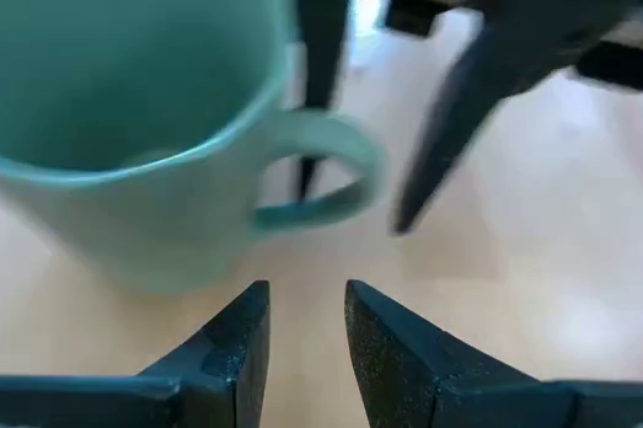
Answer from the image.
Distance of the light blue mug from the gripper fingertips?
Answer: About 105 millimeters.
